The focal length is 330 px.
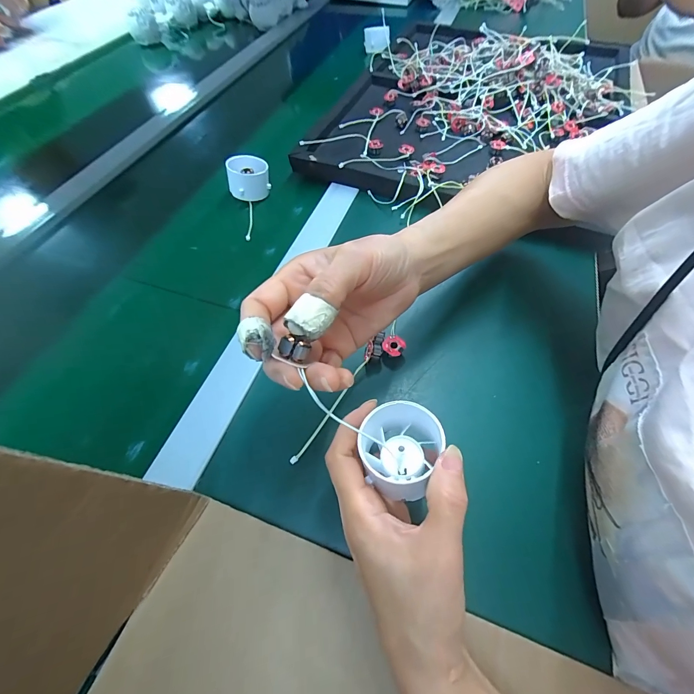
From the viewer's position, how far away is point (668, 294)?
179 mm

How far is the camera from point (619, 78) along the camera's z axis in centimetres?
56.2

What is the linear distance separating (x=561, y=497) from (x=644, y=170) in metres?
0.23

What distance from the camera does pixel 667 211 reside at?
18.9cm

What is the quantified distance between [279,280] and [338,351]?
0.06 metres

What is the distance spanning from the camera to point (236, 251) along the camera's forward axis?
39.8 centimetres

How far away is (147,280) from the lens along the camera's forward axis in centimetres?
37.8

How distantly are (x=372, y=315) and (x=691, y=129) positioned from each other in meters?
0.21

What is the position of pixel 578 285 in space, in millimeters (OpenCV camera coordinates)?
(261, -71, 361)

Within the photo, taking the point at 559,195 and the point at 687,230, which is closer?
the point at 687,230

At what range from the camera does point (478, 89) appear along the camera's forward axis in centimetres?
49.4

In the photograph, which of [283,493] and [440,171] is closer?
[283,493]

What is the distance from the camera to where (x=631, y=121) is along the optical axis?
209 mm

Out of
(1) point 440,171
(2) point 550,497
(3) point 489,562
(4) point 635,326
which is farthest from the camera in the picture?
(1) point 440,171

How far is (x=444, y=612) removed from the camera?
15.4cm

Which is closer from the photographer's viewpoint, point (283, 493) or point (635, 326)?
point (635, 326)

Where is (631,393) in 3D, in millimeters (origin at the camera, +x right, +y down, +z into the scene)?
(170, 27, 192)

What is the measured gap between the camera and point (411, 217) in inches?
15.73

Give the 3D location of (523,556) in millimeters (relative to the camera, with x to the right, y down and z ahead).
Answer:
(119, 140, 225)

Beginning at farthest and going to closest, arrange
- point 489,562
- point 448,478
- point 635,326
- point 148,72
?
point 148,72, point 489,562, point 635,326, point 448,478

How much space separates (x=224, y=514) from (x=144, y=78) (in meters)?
1.02

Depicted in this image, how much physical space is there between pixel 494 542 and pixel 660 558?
0.10 m

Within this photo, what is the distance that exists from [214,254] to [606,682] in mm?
479
